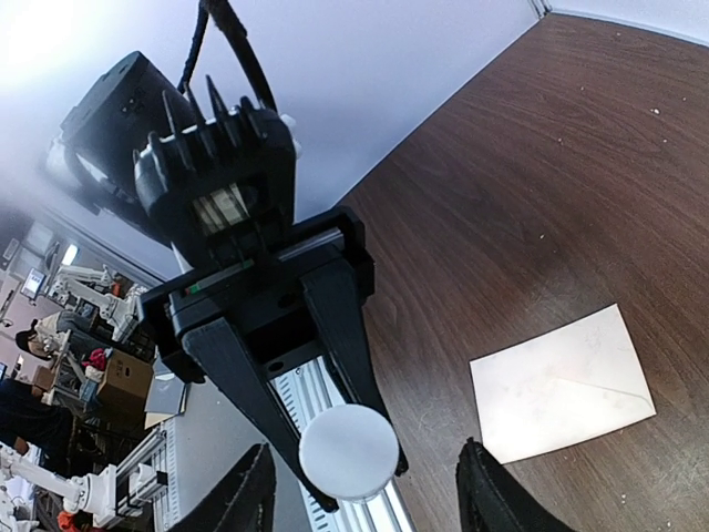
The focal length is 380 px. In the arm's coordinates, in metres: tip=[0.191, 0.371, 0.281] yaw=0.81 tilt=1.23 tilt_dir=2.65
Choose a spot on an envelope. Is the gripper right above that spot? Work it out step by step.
Envelope: at (567, 387)
Going straight down, the gripper lands at: (366, 465)
Error right in the image ≈ 0.029 m
Error up in the image ≈ 0.088 m
Image right, in the arm's axes = (cos(yaw), sin(yaw)) = (cos(0.81), sin(0.81)) = (0.689, 0.724)
Image up, in the arm's axes = (-sin(yaw), cos(yaw)) = (-0.724, 0.689)
Move = error right × image right + error up × image up = 0.029 × (0.689, 0.724) + 0.088 × (-0.724, 0.689) = (-0.044, 0.082) m
New position = tip + move = (0.191, 0.371) + (-0.044, 0.082) = (0.147, 0.453) m
Length of the move = √((-0.044)² + 0.082²) = 0.093 m
Lined up (within 0.02 m)? 0.093 ≥ 0.02, so no
